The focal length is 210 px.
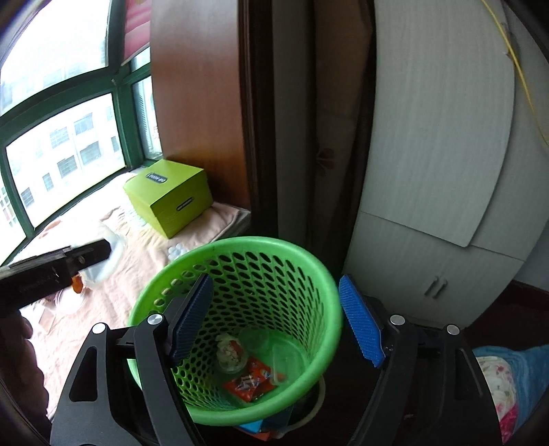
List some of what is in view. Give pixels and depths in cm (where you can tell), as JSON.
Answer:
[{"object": "bin", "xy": [240, 250], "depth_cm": 33.2}, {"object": "crumpled wad", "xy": [230, 351], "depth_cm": 32.9}, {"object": "clear lid", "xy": [288, 357]}, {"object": "orange wrapper", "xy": [250, 379], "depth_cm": 30.4}]

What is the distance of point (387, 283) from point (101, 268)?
2.746 ft

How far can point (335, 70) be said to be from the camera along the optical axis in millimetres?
463

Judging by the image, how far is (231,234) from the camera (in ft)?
1.355

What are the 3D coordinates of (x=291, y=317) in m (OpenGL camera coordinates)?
(0.027, -0.174, -0.358)

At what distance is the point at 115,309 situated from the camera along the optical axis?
245 mm

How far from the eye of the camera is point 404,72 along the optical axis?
1.022 feet

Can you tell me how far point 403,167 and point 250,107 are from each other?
14.77 inches

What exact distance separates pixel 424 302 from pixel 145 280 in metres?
0.873

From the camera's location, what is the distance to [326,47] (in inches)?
16.95

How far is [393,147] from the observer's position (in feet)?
1.394

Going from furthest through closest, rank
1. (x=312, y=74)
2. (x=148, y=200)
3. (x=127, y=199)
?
(x=127, y=199)
(x=312, y=74)
(x=148, y=200)

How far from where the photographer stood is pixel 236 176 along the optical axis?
0.418 m

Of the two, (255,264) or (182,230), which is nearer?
(255,264)

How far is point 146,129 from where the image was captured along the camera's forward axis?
787mm

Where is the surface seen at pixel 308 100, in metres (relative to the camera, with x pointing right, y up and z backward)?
(0.096, 0.358, -0.543)

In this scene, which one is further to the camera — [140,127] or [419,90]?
[140,127]

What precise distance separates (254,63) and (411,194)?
0.466 meters
